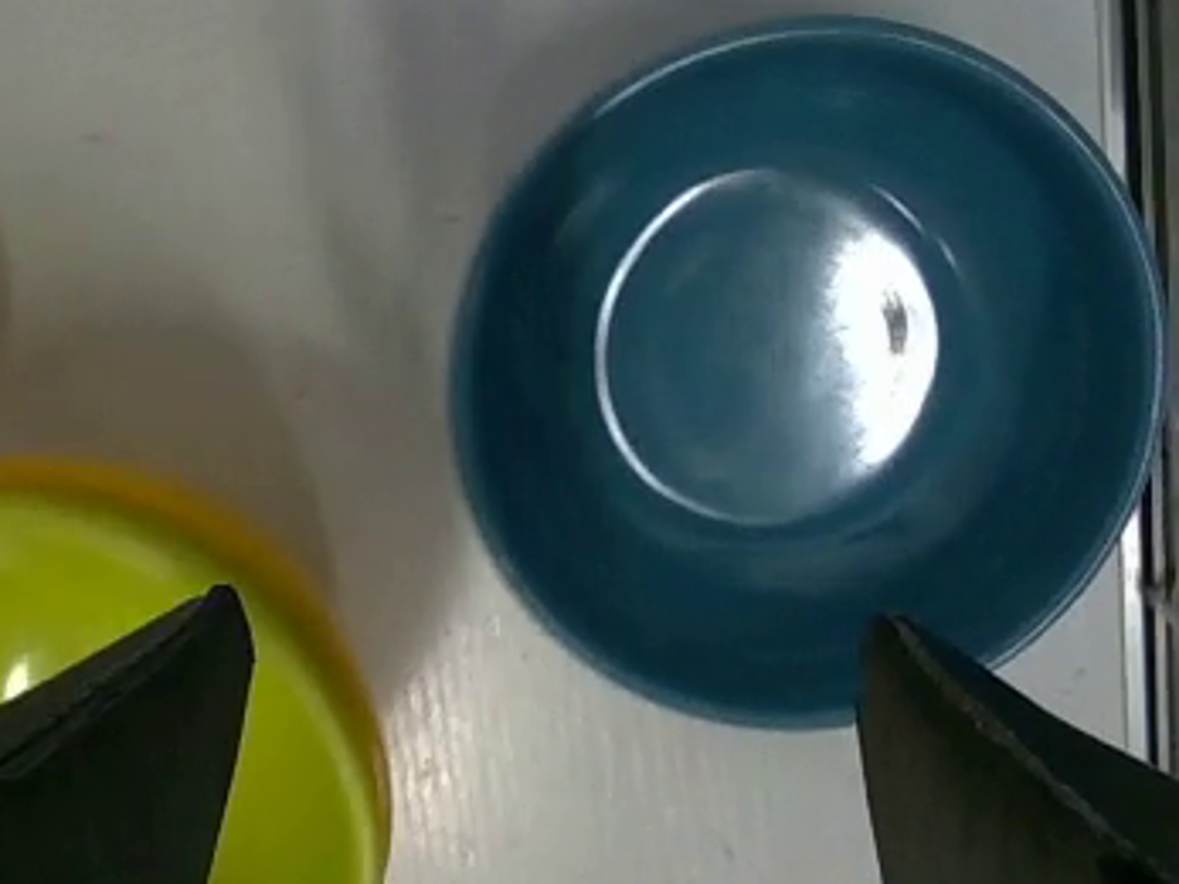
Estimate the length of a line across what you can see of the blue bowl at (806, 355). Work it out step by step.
True size ≈ 11.7 cm
Edge pixels: (469, 498), (1141, 240)
Apparent size = √((1141 − 469)² + (498 − 240)²) = 720 px
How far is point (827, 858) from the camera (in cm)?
28.5
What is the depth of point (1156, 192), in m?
0.251
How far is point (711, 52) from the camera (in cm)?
20.4
